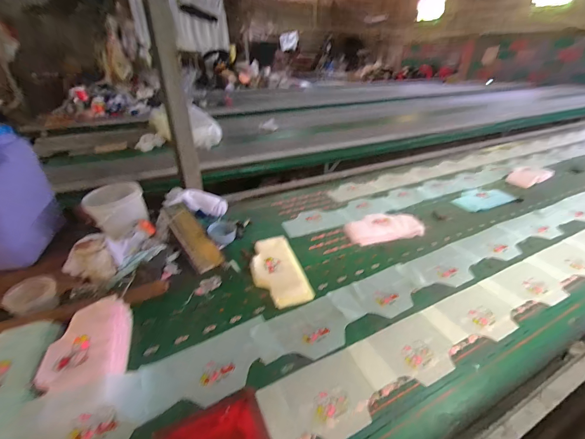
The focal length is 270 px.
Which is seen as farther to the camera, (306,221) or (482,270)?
(306,221)

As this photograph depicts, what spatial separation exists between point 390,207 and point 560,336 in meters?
0.823

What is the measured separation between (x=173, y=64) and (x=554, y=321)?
1642 mm

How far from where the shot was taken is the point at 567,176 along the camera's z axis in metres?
1.759

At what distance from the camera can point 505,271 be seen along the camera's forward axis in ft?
3.279

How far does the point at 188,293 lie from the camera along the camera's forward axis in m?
0.921

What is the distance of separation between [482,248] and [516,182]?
90.1 cm

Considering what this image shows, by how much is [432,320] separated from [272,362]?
1.578ft

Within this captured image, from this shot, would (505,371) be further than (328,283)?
No

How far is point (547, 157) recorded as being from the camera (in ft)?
6.690

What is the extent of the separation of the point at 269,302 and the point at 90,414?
1.581 ft

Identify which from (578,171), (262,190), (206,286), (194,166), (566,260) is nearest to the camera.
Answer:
(206,286)

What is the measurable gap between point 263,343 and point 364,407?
0.956 feet

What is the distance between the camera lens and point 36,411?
1.815 feet

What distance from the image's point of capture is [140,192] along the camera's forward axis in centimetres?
117.5

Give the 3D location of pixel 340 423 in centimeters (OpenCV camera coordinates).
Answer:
(10.5, 44.3, 59.7)

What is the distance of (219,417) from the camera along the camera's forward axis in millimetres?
586

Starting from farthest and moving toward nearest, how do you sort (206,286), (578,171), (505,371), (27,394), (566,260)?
(578,171) > (566,260) > (206,286) > (505,371) > (27,394)

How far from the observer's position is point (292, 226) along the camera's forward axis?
4.211 feet

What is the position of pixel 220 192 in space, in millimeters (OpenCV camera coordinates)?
(-506, -194, 1941)

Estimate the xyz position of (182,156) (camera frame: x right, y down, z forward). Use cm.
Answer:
(-52.8, -30.0, 131.7)

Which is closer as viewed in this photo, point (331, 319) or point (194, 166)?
point (331, 319)

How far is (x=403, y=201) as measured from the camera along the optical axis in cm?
150.4
